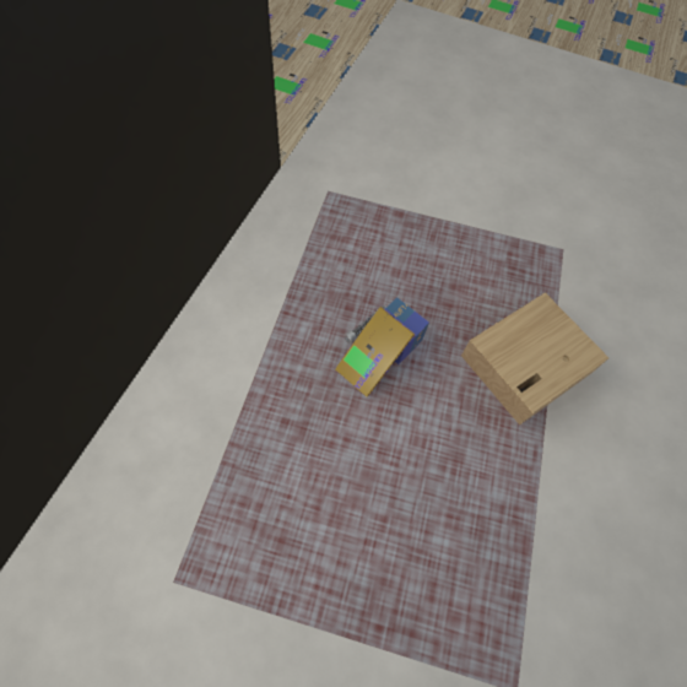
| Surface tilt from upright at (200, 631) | 90° |
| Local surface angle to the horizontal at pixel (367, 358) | 39° |
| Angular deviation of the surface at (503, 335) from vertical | 90° |
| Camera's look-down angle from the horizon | 63° |
